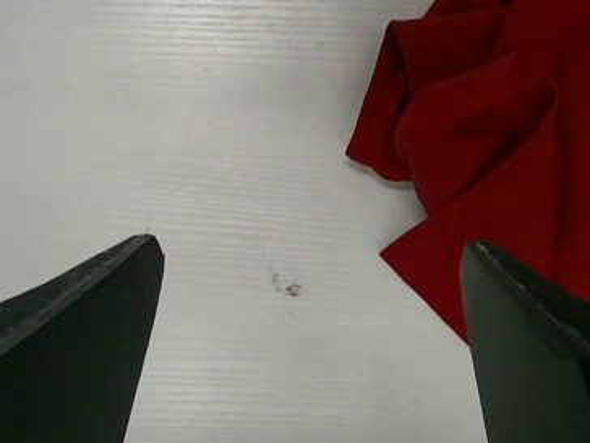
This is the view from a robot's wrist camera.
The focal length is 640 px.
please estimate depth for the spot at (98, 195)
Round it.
approx. 0.34 m
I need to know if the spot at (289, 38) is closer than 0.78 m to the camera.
yep
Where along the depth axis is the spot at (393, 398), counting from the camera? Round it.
approx. 0.34 m
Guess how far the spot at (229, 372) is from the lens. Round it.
approx. 0.34 m
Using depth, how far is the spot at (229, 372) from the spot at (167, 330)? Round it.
approx. 0.04 m
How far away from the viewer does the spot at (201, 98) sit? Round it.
approx. 0.33 m
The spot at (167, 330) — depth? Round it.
approx. 0.34 m
